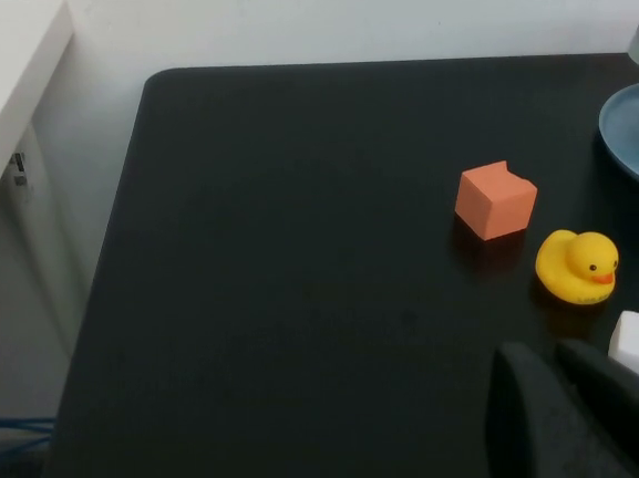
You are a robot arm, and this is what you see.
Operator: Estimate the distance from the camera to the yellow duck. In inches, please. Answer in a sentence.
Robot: The distance between the lens and the yellow duck is 17.1 inches.
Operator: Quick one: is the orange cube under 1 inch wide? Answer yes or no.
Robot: no
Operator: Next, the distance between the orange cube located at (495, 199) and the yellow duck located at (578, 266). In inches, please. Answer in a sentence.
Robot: The straight-line distance between the orange cube and the yellow duck is 2.8 inches.
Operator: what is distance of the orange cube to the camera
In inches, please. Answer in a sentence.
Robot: Measured from the camera, the orange cube is 18.6 inches away.
